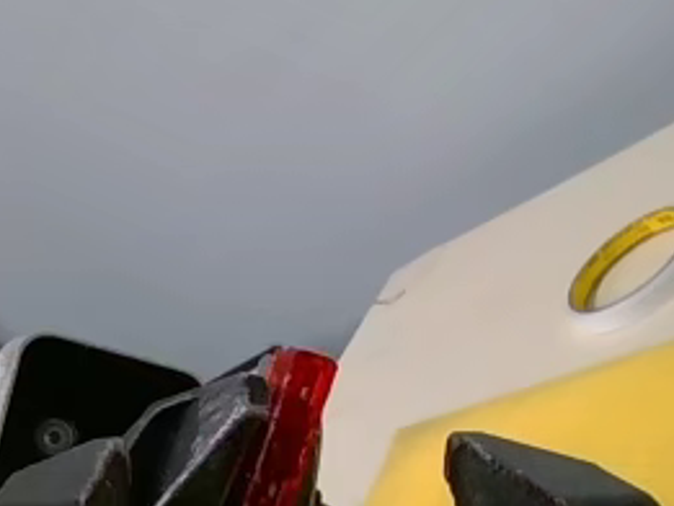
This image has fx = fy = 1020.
Which one's further back, the point at 303,489 or the point at 597,272? the point at 597,272
Which one's further back, the point at 546,491 or the red fuse @ 287,437? the red fuse @ 287,437
Which one's further back, the point at 249,429 or the point at 189,81? the point at 189,81
Which one's further back, the point at 654,207 or the point at 202,73? the point at 202,73
